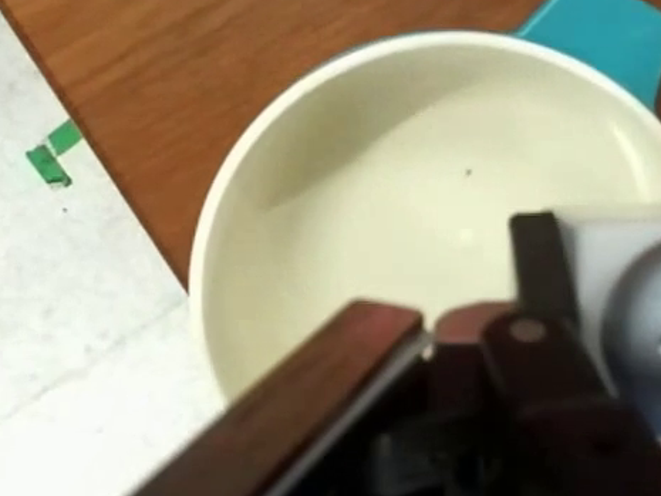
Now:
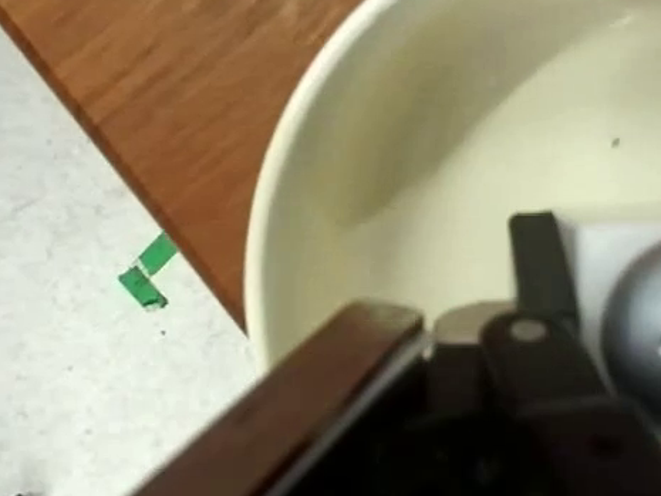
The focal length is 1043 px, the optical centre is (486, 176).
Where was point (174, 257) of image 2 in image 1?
[81, 144]
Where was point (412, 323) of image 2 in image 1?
on the gripper
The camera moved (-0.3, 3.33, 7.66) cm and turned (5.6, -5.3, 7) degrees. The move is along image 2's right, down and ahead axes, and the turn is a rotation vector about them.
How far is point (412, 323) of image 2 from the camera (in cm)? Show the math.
Same point in image 1: it moves with the camera, so can't triangulate
Depth by eye ≈ 12.3 cm
